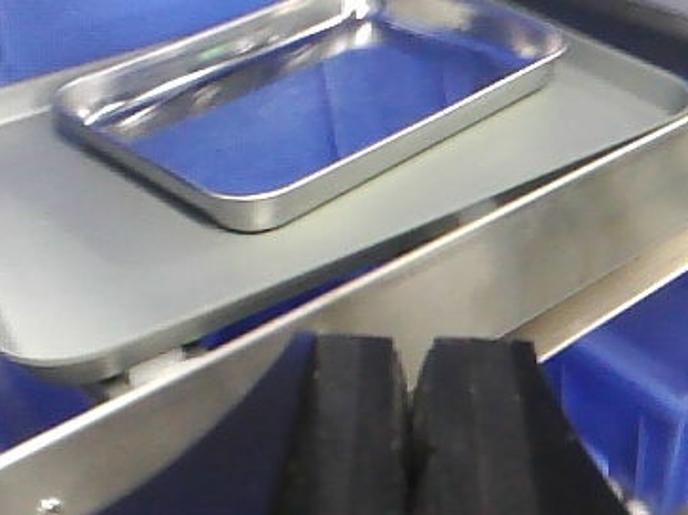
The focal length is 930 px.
> what's the gap in depth from pixel [14, 216] to pixel [311, 35]
(in millimeters)
160 millimetres.
> what's the gap in depth from pixel [357, 493] to pixel [65, 220]
(in millimeters)
353 millimetres.
> Depth to the large tray at [36, 252], please. (in millimeters)
417 millimetres.
> Is the camera more than 800 millimetres away from the steel shelf rail at [641, 194]? True or false?
False.
> Can you see whether pixel [434, 313] or pixel [508, 156] is farther from the camera?
Pixel [508, 156].
> What's the depth to pixel [321, 228] in millimeters?
425 millimetres.
> Estimate, in the real 3D scene, the distance from the large tray at [36, 252] to pixel [508, 156]. (in millimeters)
231 millimetres.
